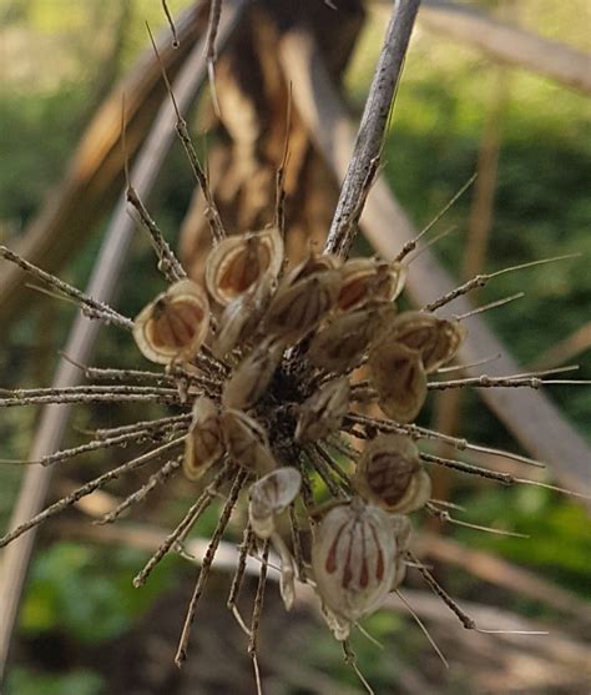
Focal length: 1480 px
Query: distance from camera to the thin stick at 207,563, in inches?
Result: 4.4 in
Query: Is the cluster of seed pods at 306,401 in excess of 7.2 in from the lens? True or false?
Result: false
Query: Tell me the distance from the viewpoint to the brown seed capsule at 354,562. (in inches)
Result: 3.9 in
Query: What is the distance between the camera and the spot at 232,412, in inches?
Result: 3.9 in
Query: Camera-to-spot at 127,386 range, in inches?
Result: 4.5 in
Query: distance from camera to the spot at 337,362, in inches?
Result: 4.1 in
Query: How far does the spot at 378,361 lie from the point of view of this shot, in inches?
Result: 4.1 in
